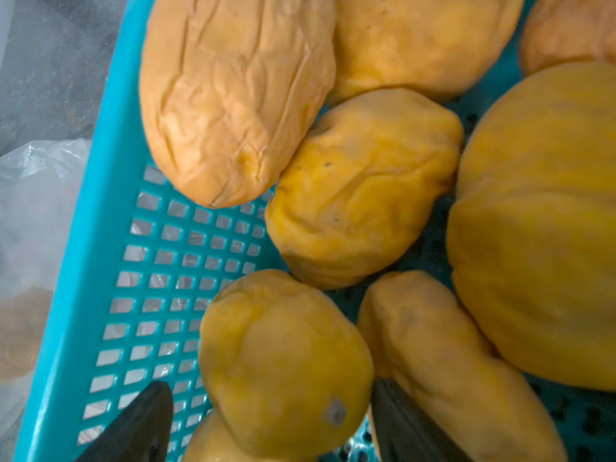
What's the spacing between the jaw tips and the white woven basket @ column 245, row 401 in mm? This photo doesn't show any white woven basket.
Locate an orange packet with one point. I can't answer that: there isn't an orange packet in the photo.
